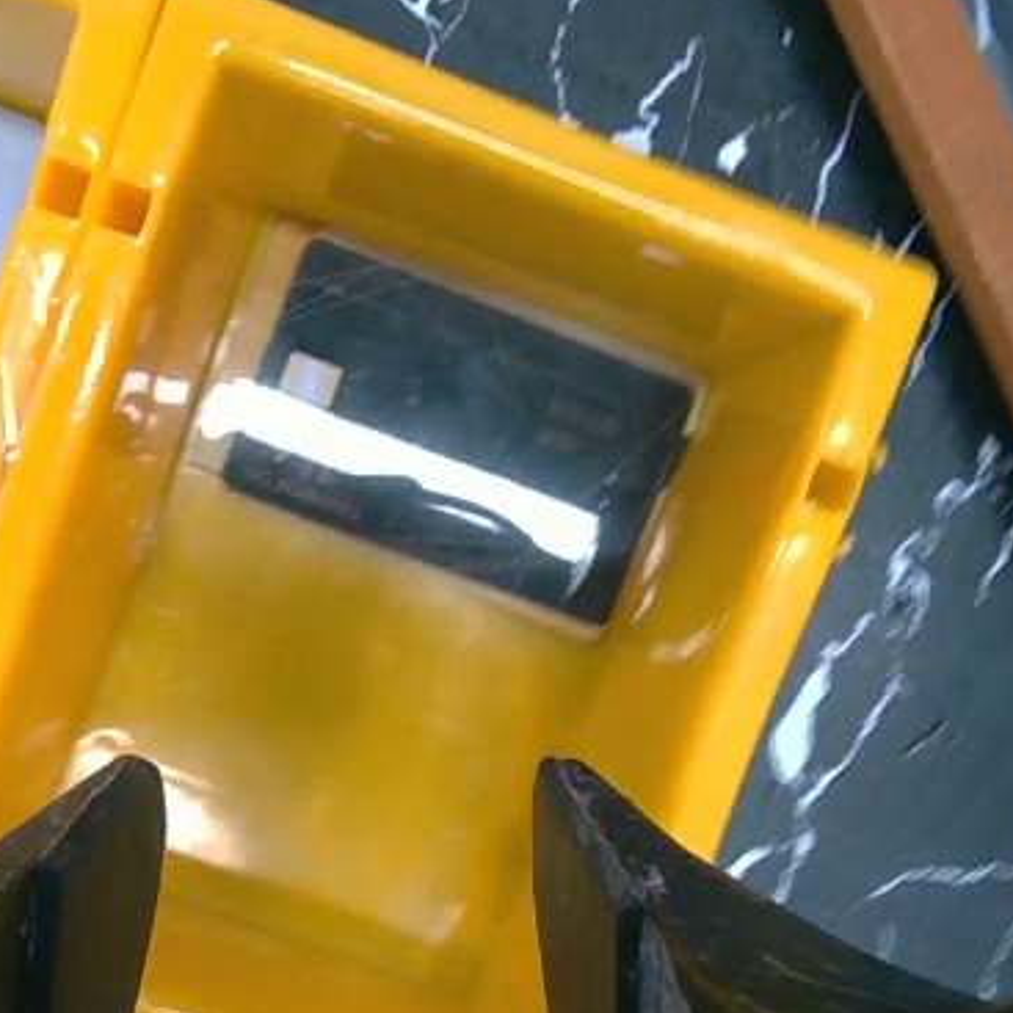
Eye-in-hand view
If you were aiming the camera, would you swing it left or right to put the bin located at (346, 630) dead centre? left
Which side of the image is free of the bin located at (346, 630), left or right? right
